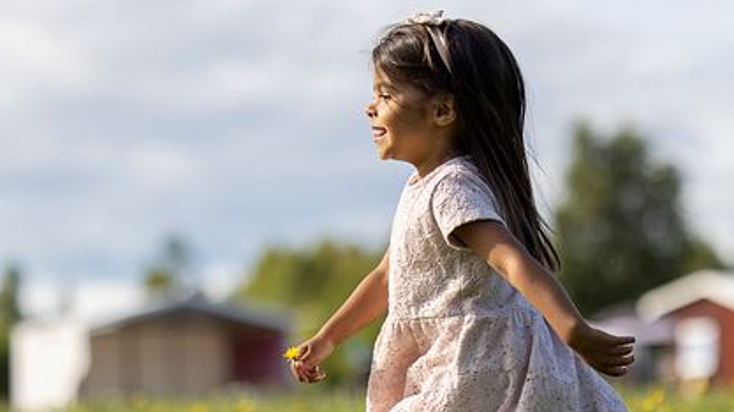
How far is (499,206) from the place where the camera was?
3.69 m

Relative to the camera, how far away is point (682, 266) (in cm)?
7645

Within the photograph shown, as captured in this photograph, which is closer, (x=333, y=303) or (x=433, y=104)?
(x=433, y=104)

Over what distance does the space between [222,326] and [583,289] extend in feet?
104

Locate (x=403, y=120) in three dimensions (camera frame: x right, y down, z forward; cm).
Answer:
(9, -21, 380)

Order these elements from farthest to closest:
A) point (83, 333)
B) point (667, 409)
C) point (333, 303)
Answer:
point (333, 303) > point (83, 333) > point (667, 409)

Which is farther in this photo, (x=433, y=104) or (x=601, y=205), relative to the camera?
(x=601, y=205)

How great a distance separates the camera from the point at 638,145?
76198 mm

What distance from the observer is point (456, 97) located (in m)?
3.77

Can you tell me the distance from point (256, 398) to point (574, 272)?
200 ft

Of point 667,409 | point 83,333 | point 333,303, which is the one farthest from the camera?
point 333,303

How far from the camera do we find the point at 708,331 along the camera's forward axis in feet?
164

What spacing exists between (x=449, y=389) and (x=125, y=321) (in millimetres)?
38232

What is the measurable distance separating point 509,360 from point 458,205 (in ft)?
1.29

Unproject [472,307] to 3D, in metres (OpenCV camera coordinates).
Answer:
(0.26, 0.25, 3.68)

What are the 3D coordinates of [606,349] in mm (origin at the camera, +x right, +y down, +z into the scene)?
(498, 298, 3138)

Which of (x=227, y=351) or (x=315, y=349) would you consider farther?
(x=227, y=351)

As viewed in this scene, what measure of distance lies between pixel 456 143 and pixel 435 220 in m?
0.26

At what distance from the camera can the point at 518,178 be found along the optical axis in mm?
3827

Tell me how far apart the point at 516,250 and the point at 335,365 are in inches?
2284

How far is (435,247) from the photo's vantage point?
372 centimetres

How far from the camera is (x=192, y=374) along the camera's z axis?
143 ft

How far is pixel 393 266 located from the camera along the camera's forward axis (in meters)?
3.84
